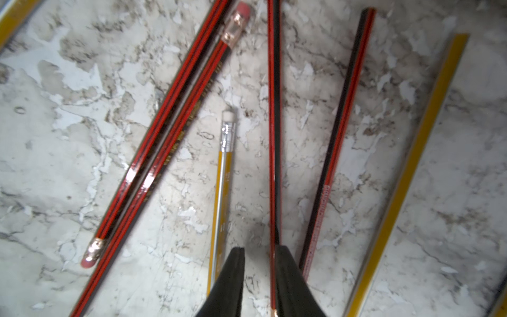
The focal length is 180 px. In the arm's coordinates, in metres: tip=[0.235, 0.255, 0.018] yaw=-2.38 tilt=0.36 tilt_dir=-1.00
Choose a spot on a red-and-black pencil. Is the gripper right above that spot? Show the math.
Red-and-black pencil: at (274, 123)
Spot straight below the gripper: (254, 245)
Offset right in the picture ~ 0.010 m
Offset up in the picture ~ 0.067 m
Picture right, in the arm's axes = (cos(yaw), sin(yaw)) = (cos(-2.38), sin(-2.38)) = (-0.724, -0.690)
Picture up, in the arm's axes = (-sin(yaw), cos(yaw)) = (0.690, -0.724)
Move = offset right * picture right + offset up * picture up = 0.010 * (-0.724, -0.690) + 0.067 * (0.690, -0.724) = (0.039, -0.055) m
New position = tip + move = (0.235, 0.255) + (0.039, -0.055) = (0.274, 0.200) m
Distance to move = sqrt(0.039**2 + (-0.055)**2) = 0.067 m
Lined up (within 0.02 m)? 0.067 >= 0.02, so no
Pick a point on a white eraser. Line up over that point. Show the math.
White eraser: at (228, 116)
Spot straight below the gripper: (254, 245)
Offset right in the picture ~ -0.014 m
Offset up in the picture ~ 0.070 m
Picture right, in the arm's axes = (cos(yaw), sin(yaw)) = (cos(-2.38), sin(-2.38)) = (-0.724, -0.690)
Picture up, in the arm's axes = (-sin(yaw), cos(yaw)) = (0.690, -0.724)
Move = offset right * picture right + offset up * picture up = -0.014 * (-0.724, -0.690) + 0.070 * (0.690, -0.724) = (0.058, -0.041) m
New position = tip + move = (0.235, 0.255) + (0.058, -0.041) = (0.293, 0.214) m
Distance to move = sqrt(0.058**2 + (-0.041)**2) = 0.071 m
Lined up before moving (within 0.02 m)? 0.071 >= 0.02, so no
